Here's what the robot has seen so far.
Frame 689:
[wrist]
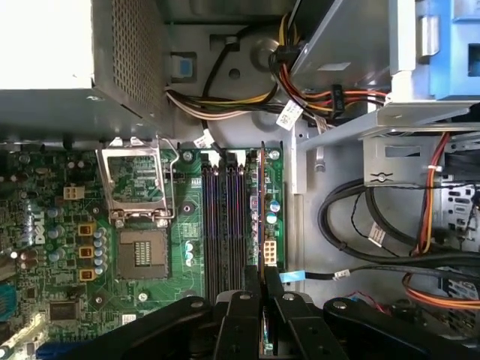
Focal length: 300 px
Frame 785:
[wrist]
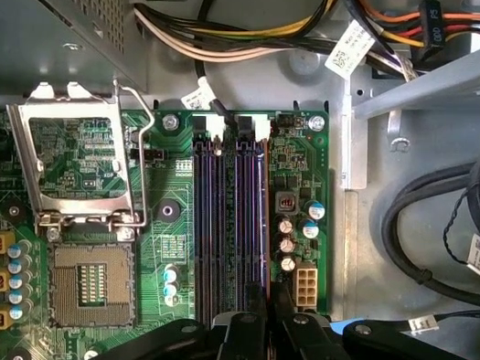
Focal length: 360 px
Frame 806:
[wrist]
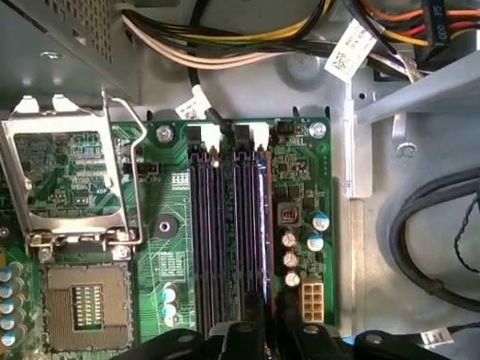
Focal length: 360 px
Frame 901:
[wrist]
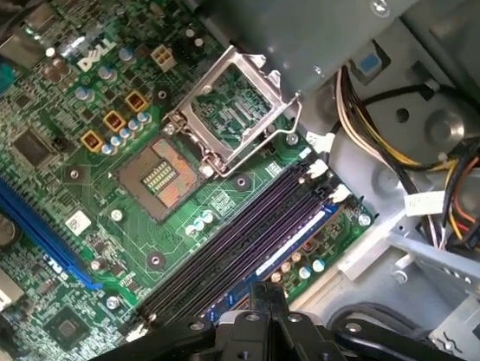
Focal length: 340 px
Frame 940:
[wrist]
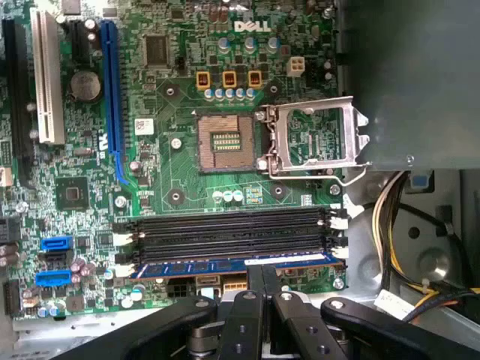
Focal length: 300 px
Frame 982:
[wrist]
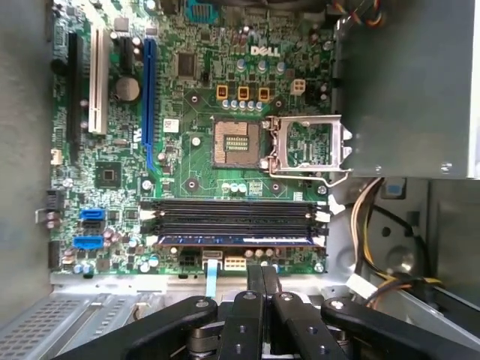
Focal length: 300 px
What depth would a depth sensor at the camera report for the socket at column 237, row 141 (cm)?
Approx. 26.3 centimetres
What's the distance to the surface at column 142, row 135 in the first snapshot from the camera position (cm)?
Approx. 20.9 centimetres
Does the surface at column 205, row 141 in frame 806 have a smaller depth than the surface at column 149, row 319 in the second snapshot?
Yep
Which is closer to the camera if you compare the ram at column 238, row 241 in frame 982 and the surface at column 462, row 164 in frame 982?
The surface at column 462, row 164 in frame 982
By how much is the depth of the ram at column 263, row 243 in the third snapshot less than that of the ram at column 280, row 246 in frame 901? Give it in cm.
4.7 centimetres
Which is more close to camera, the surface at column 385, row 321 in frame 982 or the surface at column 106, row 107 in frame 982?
The surface at column 385, row 321 in frame 982
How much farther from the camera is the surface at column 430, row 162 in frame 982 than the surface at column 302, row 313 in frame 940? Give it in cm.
5.6 centimetres
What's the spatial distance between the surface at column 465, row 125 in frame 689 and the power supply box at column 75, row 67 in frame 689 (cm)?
Approx. 19.3 centimetres
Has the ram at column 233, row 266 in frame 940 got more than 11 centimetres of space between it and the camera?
Yep
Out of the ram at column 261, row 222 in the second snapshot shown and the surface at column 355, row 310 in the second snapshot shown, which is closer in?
The ram at column 261, row 222 in the second snapshot shown
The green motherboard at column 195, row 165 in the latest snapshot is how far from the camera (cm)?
Approx. 26.2 centimetres
